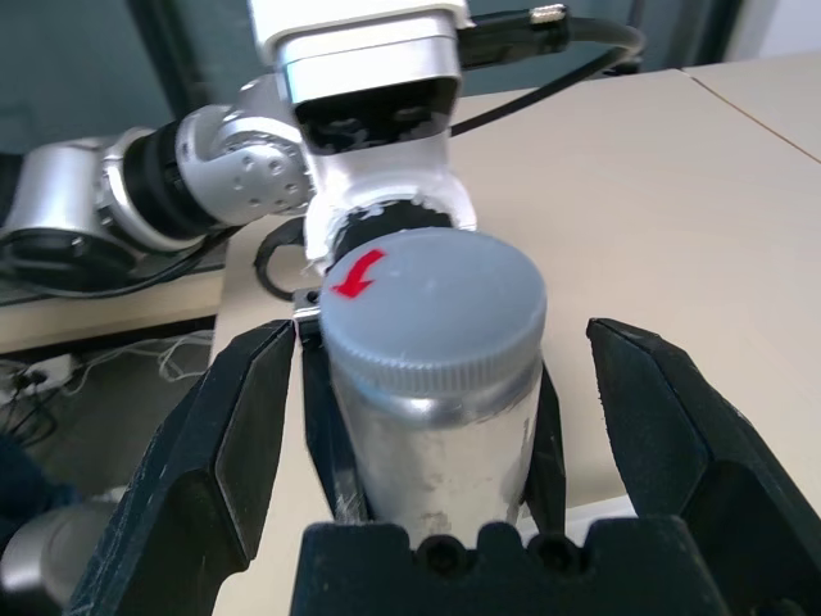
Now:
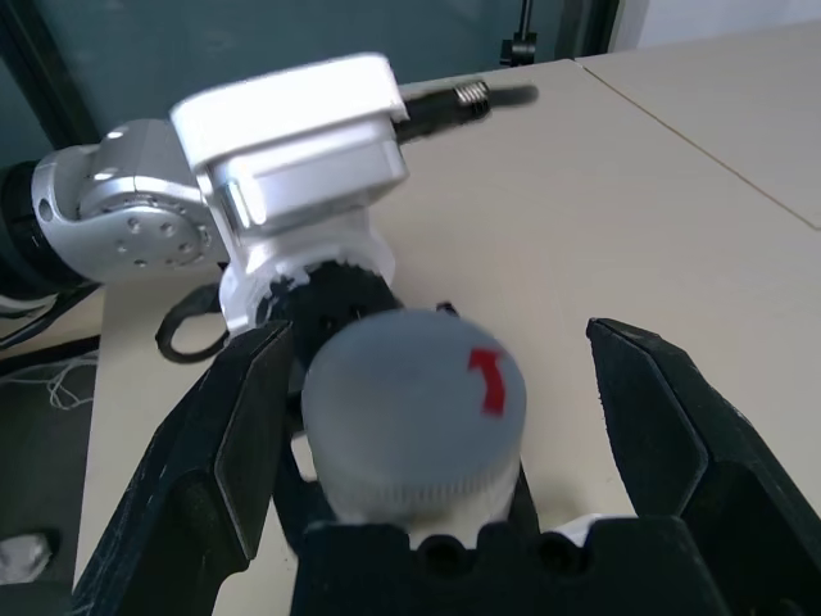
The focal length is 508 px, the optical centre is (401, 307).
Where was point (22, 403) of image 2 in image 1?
[137, 372]
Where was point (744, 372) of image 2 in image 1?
out of view
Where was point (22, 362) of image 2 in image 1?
[140, 335]
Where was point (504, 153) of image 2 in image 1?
[598, 155]
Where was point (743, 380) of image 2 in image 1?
out of view
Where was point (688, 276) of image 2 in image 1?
[786, 280]
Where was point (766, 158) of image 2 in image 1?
out of view
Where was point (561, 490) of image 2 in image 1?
hidden
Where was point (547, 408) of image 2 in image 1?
hidden
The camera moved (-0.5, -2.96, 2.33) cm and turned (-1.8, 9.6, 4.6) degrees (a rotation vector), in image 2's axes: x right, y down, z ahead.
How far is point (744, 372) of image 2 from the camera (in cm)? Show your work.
Match in image 1: out of view, so can't triangulate
Estimated depth ≈ 33.0 cm
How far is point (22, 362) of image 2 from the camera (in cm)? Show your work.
Match in image 1: (140, 335)
Lens distortion: small
Corrected for the turn = (140, 335) rotated by (1.8, -9.6, -4.6) degrees = (25, 348)
Shift in y = 348 - 362 = -14 px
Pixels from centre = 348 - 307 = 41 px
Depth = (focal length · move down - pixels from centre · move ahead) / shift = (508 · (-2.96) - 41 · 2.33) / (-14) = (-1503.68 - 95.53) / (-14) = -1599.21 / (-14) = 114.2 cm
